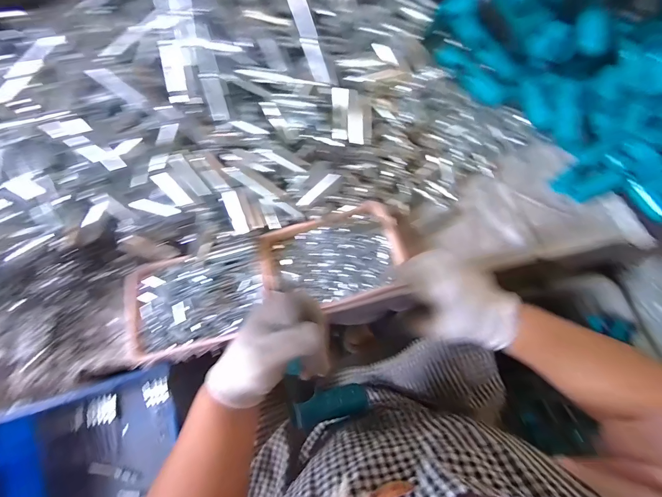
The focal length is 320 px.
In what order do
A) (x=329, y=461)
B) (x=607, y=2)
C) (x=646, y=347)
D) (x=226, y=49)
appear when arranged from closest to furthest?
(x=329, y=461), (x=226, y=49), (x=607, y=2), (x=646, y=347)

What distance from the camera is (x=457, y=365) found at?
54.7 centimetres

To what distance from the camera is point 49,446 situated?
707mm

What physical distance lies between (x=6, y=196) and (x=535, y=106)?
84.5cm

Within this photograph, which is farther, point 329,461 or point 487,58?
point 487,58

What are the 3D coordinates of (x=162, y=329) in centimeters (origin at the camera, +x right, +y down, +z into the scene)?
(-24.1, 11.6, 45.0)

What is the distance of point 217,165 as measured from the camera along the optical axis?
465 millimetres

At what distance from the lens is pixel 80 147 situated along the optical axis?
17.06 inches

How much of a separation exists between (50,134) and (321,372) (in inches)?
18.76

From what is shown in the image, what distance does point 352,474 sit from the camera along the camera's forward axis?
0.927 ft

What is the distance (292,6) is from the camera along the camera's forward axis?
437mm

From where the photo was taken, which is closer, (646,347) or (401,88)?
(401,88)

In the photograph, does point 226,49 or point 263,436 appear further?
point 263,436

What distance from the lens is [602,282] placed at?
727 mm

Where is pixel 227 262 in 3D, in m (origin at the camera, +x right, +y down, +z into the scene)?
(-0.156, 0.021, 0.474)

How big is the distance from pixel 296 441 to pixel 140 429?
0.46m

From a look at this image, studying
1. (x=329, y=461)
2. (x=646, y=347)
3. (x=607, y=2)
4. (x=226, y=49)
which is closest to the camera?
(x=329, y=461)

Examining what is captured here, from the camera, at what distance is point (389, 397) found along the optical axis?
0.55 metres

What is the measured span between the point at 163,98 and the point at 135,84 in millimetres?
37

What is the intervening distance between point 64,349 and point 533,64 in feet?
2.90

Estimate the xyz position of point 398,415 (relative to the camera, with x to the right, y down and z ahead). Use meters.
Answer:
(0.088, 0.218, 0.412)

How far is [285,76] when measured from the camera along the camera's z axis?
0.46 meters

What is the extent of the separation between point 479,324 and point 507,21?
0.47m
